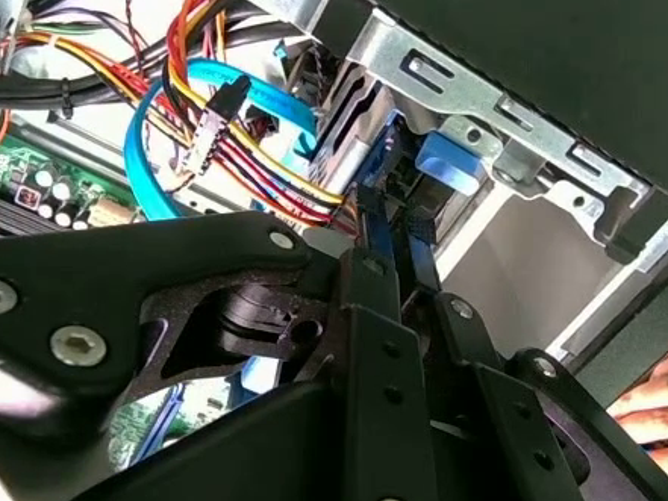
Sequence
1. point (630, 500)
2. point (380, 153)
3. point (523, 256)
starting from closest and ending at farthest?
1. point (630, 500)
2. point (380, 153)
3. point (523, 256)

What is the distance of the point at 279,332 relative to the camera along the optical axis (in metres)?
0.113

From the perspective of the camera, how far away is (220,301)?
0.108 m

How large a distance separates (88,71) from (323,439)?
27.2 centimetres

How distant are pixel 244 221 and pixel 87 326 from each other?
4.4cm

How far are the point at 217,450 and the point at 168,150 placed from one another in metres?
0.260

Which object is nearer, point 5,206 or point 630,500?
point 630,500

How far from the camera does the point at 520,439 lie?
0.084 metres

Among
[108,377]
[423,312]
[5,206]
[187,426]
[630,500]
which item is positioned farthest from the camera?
[187,426]

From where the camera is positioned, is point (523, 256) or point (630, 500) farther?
point (523, 256)

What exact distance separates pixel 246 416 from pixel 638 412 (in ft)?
1.299

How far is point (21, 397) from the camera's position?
65 mm

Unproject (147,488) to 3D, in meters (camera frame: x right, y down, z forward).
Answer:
(-0.020, 0.025, 0.063)

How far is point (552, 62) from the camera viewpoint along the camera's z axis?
13.1cm

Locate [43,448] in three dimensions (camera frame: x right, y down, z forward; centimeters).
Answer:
(-3.4, 2.3, 6.9)

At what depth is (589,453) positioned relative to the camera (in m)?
0.103

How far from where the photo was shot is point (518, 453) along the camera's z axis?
8.2 centimetres

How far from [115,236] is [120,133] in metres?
0.240

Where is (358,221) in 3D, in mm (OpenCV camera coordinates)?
(6, -7, 148)

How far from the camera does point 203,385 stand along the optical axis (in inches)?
15.11

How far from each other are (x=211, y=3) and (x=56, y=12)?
9.1cm

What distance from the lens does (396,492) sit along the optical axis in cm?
6.6

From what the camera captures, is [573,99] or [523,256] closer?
[573,99]
